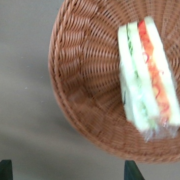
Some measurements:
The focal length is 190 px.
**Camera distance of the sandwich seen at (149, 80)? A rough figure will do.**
21cm

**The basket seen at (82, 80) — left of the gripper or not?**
no

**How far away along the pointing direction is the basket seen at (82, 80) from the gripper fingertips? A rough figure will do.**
15cm

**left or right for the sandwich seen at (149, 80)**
right

